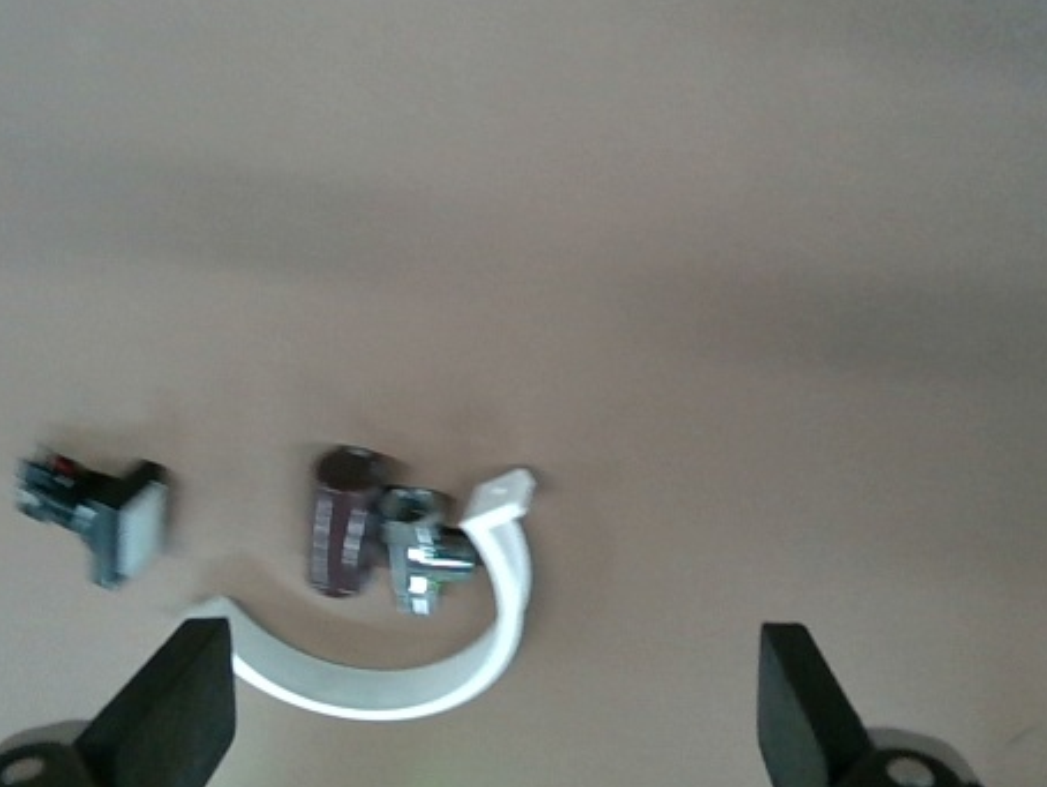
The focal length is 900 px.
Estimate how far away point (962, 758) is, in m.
0.43
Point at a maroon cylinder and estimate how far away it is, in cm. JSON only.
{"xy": [342, 520], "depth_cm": 36.7}
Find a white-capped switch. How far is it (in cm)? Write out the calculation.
Location: (107, 513)
Edge pixels: (25, 516), (168, 527)
Size in the image = sqrt((168 - 25)^2 + (527 - 516)^2) = 143 px
True size: about 6.2 cm
Depth = focal length * true size / size in the image = 900 * 6.2 / 143 = 39.0 cm
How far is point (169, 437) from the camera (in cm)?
39.0
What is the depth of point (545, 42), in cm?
29.5
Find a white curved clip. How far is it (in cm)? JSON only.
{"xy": [402, 695], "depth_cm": 43.0}
